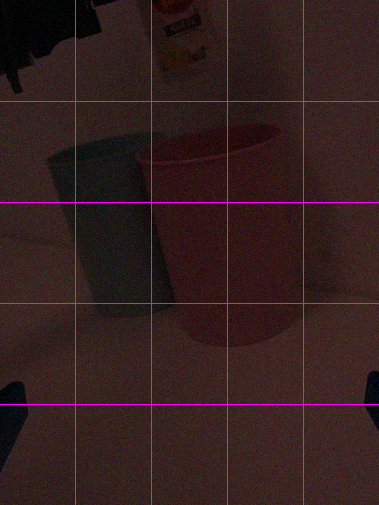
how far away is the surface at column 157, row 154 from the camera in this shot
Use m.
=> About 0.560 m.
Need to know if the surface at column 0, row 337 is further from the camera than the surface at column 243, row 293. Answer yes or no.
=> Yes.
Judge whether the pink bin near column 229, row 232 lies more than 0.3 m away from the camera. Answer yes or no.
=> Yes.
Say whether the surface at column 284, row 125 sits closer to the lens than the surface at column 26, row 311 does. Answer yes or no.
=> Yes.
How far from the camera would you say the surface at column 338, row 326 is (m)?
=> About 0.533 m.
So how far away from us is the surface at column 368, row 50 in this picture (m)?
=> About 0.461 m.
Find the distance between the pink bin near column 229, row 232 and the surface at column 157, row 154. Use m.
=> About 0.158 m.
